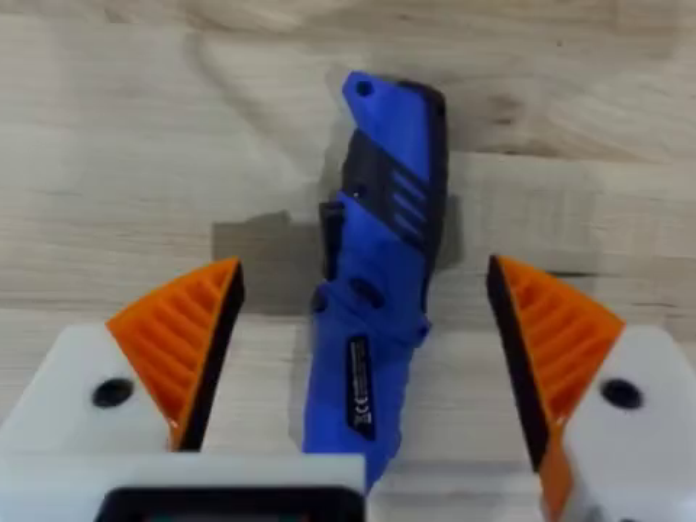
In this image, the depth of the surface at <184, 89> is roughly 24cm.
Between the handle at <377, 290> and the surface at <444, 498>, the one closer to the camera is the handle at <377, 290>.
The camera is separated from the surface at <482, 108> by 25cm.
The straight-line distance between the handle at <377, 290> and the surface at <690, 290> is 17cm.
